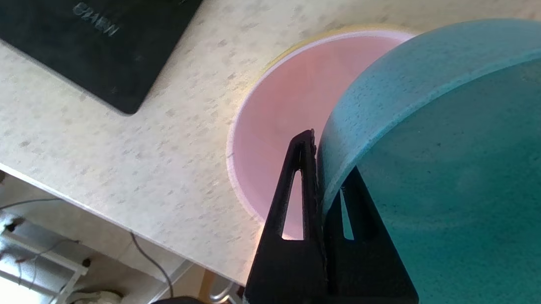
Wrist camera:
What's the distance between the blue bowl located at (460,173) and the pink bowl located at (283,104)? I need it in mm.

102 mm

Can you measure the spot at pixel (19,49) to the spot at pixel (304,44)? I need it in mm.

156 mm

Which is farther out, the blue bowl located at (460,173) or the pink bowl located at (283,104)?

the pink bowl

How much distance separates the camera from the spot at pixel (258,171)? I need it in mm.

214 mm

